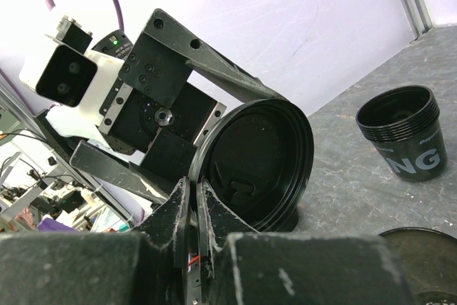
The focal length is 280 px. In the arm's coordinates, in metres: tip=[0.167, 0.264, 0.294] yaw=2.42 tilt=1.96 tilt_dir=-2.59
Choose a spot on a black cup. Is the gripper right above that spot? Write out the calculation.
Black cup: pixel (402, 122)
Spot straight below the gripper: below the image
Gap right in the image ≈ 0.191 m
Gap up in the image ≈ 0.190 m
Image right, in the arm's axes = (cos(yaw), sin(yaw)) = (cos(2.42), sin(2.42)) = (-0.751, 0.661)
Image up, in the arm's axes = (-sin(yaw), cos(yaw)) = (-0.661, -0.751)
Move = gap right · image right + gap up · image up = 0.191 · (-0.751, 0.661) + 0.190 · (-0.661, -0.751) = (-0.269, -0.016) m
Goal = tip + move = (0.167, 0.264) + (-0.269, -0.016) = (-0.102, 0.248) m
Length of the move = √((-0.269)² + (-0.016)²) = 0.269 m
Lined up (within 0.02 m)? 0.269 ≥ 0.02, so no
